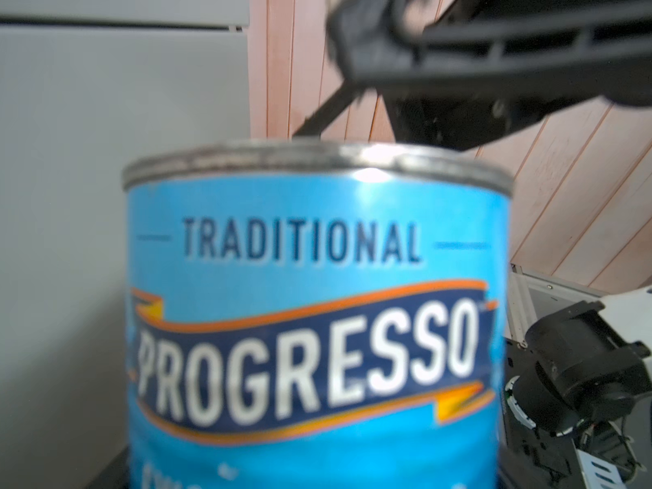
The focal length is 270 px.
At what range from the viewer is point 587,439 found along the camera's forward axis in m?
0.346

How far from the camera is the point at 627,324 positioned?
27.7 cm

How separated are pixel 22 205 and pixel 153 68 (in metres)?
0.103

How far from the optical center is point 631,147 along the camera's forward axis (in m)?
0.467

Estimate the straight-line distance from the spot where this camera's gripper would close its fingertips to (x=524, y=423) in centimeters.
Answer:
38.0

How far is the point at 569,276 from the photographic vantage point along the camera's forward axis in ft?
1.927

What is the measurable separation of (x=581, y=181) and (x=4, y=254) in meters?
0.720

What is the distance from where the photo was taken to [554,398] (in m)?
0.309

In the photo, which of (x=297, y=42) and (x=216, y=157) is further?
(x=297, y=42)

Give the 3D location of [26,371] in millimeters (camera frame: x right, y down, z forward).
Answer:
(-171, 67, 144)

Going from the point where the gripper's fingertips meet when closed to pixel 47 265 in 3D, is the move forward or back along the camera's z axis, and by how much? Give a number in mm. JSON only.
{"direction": "forward", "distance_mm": 48}

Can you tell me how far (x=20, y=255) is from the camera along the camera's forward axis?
0.420ft

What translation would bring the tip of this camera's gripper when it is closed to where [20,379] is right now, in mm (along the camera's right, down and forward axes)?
(-166, 18, 49)

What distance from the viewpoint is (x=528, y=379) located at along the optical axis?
0.337 meters

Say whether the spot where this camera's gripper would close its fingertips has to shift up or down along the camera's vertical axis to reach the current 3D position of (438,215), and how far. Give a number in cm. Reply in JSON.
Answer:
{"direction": "up", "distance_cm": 5.8}

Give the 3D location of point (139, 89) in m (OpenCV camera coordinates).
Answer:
(-0.114, -0.088, 0.162)

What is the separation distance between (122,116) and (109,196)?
0.046 meters

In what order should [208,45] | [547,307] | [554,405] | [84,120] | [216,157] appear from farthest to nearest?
[547,307] > [554,405] > [208,45] > [84,120] > [216,157]

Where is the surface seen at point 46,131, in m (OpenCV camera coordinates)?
(-0.135, -0.051, 0.126)

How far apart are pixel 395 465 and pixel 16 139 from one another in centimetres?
18.5

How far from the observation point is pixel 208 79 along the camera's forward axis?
0.211 m

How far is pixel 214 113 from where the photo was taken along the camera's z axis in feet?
0.748

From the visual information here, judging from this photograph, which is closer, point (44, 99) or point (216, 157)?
point (216, 157)

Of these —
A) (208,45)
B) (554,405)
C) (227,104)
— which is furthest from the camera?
(554,405)

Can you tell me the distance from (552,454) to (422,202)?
428 mm

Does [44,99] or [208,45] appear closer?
[44,99]
